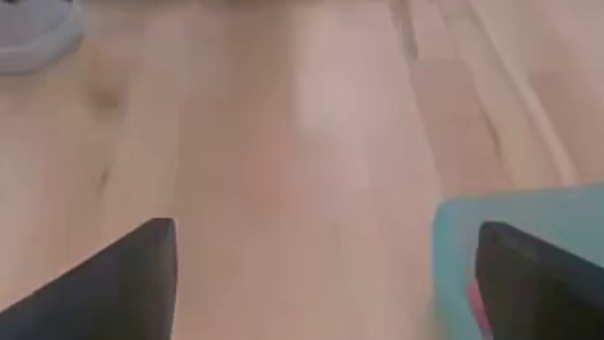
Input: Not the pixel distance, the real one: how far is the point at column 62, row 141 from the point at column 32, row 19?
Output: 126 millimeters.
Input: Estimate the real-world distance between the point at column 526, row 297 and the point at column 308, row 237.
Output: 311 millimeters.
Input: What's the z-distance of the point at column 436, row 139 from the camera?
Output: 460 millimeters.
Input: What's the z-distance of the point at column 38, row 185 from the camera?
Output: 436 millimeters.
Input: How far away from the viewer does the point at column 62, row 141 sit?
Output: 468 millimeters.
